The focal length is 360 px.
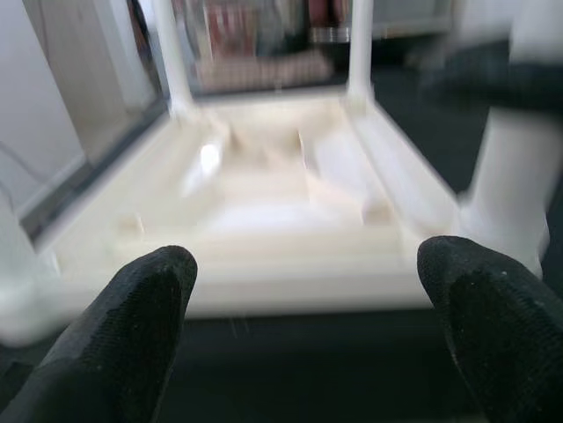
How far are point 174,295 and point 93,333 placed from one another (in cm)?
2.3

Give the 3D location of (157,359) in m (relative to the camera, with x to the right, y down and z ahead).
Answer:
(-0.026, 0.031, 0.074)

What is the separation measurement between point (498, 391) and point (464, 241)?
0.036 meters

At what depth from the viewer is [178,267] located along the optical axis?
0.295 ft

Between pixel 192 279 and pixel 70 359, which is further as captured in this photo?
pixel 192 279

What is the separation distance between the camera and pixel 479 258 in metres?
0.080

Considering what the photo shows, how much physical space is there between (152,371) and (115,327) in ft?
0.043

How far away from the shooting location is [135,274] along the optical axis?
78mm

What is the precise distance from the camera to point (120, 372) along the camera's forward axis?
63mm

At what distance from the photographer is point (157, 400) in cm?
7.3

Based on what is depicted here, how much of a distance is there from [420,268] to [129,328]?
0.252 ft

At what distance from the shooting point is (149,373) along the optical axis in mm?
71

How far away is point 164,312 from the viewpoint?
79 mm

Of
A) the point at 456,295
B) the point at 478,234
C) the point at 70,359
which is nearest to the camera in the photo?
the point at 70,359

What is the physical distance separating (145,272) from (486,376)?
7.3 cm

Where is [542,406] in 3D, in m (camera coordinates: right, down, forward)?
(0.042, 0.032, 0.060)

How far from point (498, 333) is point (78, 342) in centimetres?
7.6

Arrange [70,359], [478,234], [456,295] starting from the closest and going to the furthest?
[70,359] → [456,295] → [478,234]

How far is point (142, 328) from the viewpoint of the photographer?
7.1 cm

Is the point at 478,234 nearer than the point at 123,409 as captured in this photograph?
No

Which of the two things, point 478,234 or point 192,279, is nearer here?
point 192,279

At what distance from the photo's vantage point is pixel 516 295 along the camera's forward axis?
6.8 cm

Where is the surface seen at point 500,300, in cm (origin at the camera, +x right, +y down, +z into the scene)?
(4.1, 1.7, 6.9)
